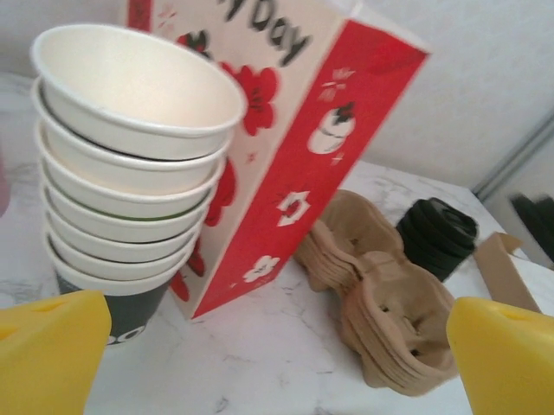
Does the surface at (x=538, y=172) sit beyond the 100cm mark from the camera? no
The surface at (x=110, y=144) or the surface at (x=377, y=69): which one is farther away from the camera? surface at (x=377, y=69)
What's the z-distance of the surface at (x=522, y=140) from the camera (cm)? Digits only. 75.5
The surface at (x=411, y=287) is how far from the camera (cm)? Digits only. 34.4
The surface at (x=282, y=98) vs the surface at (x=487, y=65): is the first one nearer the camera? yes
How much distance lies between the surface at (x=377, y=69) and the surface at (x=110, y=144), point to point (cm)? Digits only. 15.7
